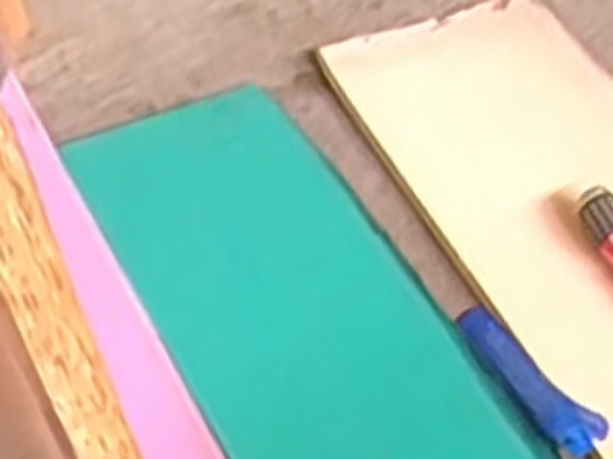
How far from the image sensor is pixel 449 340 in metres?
0.788

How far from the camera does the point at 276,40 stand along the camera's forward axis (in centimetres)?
98.9

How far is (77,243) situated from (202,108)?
0.160m

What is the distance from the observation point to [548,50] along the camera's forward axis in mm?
944

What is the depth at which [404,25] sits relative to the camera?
0.981 meters

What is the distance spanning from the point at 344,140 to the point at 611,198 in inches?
7.96

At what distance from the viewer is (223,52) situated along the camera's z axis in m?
0.986

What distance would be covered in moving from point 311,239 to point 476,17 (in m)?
0.240

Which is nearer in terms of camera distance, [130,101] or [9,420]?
[9,420]

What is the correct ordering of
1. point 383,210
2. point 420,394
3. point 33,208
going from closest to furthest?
point 33,208
point 420,394
point 383,210

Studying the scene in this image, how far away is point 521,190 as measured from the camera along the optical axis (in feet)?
2.865

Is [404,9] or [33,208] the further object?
[404,9]

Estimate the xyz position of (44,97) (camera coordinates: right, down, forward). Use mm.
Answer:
(-192, -96, 972)

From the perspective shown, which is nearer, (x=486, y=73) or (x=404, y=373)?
(x=404, y=373)

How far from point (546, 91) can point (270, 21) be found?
0.227 m

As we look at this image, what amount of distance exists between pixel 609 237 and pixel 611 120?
0.111 meters

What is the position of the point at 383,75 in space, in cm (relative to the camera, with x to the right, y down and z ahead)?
(5.7, -11.2, 94.4)

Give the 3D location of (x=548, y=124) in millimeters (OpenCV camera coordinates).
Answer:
(169, -74, 895)

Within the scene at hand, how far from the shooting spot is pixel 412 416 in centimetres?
76.1

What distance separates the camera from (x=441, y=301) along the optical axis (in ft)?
2.659

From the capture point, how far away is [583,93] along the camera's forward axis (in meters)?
0.910

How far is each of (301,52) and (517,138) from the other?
18.5cm

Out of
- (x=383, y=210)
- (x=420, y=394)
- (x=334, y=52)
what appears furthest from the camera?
(x=334, y=52)
